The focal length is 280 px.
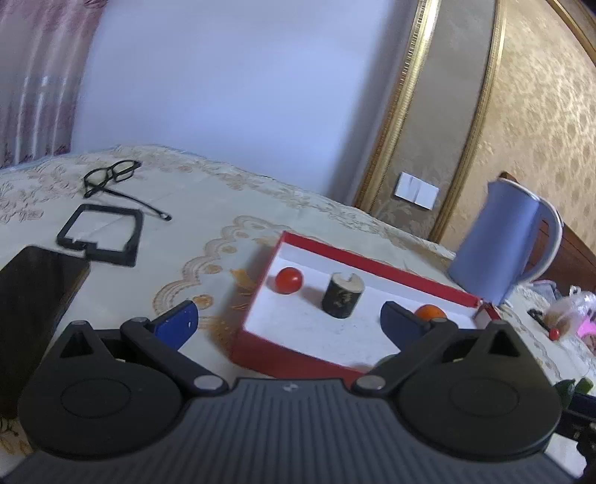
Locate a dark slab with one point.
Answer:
(34,298)

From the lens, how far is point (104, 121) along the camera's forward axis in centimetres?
87.5

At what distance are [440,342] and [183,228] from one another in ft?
1.04

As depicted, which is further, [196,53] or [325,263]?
[196,53]

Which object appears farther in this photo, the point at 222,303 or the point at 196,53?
the point at 196,53

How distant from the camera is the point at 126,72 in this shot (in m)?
0.81

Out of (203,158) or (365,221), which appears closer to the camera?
(365,221)

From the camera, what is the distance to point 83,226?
24.9 cm

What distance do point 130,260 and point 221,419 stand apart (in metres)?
0.23

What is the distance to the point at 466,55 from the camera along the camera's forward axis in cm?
74.1

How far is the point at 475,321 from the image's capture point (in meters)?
0.33

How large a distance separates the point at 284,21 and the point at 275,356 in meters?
1.05

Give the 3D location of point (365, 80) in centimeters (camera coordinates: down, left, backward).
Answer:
(-56.6, -27.8, -87.3)

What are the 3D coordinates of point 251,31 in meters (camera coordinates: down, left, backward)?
(-0.730, 0.138, -0.792)

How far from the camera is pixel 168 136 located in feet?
3.02

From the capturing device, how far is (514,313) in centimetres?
42.0

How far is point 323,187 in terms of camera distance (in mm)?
1022

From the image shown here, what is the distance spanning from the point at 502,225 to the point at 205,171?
0.62 metres
